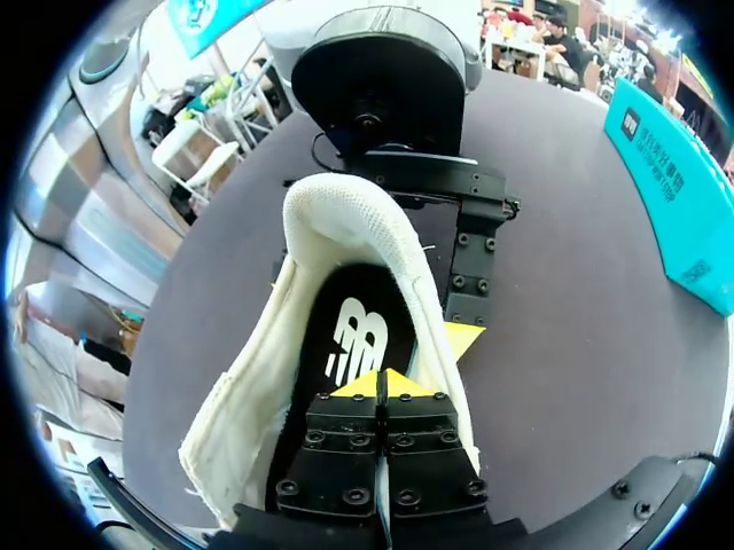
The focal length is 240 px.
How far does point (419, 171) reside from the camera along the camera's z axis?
0.347 ft

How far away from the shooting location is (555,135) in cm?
24.6

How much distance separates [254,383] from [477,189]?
133mm

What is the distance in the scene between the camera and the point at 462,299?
0.105 metres

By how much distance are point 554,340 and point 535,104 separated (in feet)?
1.447

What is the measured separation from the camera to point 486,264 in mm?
108

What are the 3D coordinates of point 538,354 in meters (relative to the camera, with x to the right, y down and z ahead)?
(0.110, 0.052, 0.140)

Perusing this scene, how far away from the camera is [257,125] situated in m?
1.454

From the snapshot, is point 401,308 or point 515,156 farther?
point 515,156

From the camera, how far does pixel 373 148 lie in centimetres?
11.2

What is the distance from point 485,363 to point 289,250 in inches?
5.42

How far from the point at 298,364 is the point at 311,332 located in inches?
0.74

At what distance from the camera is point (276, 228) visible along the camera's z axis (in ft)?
0.762

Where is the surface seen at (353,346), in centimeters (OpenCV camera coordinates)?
(-1.6, 3.5, 12.5)

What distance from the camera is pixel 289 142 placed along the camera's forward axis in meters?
0.320

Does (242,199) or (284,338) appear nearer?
(284,338)

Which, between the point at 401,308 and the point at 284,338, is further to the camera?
the point at 401,308
